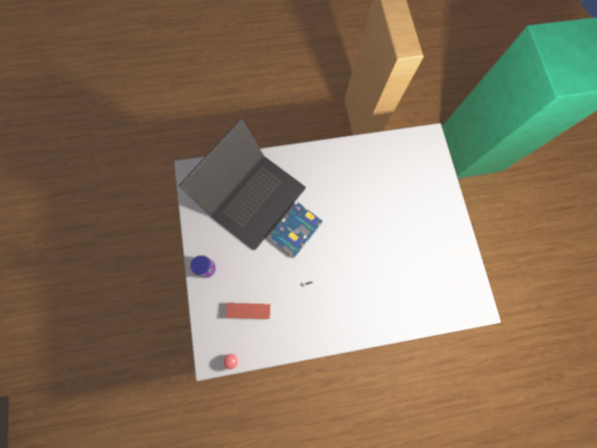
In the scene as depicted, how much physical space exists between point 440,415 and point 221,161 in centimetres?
180.9

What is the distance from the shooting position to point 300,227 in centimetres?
145.4

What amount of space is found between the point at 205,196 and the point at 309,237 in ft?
1.461

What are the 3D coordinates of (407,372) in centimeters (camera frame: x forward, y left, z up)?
(202.5, -62.2, -85.1)

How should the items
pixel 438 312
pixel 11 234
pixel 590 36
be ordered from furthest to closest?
1. pixel 11 234
2. pixel 590 36
3. pixel 438 312

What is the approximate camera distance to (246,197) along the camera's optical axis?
1.497 m

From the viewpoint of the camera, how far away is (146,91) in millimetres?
2398

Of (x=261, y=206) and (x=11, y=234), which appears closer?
(x=261, y=206)

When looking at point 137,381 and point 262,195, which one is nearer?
point 262,195

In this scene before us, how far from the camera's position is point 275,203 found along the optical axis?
1.496 m

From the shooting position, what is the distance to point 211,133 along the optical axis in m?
2.342

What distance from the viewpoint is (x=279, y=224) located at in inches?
57.20

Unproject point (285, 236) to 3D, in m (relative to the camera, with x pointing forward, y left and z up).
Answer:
(1.442, 0.051, -0.051)

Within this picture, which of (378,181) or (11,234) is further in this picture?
(11,234)

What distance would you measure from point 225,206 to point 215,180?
129 millimetres

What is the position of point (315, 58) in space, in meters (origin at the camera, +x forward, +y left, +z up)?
(2.522, -0.123, 1.179)

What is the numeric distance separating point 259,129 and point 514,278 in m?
1.874

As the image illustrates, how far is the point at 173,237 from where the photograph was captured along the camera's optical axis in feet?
7.084

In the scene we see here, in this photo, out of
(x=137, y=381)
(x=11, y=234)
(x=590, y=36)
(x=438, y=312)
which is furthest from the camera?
(x=11, y=234)

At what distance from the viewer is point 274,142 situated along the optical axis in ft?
7.696

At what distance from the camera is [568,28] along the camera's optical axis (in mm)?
1543

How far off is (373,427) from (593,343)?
1420 millimetres

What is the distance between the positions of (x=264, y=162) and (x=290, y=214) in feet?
0.864
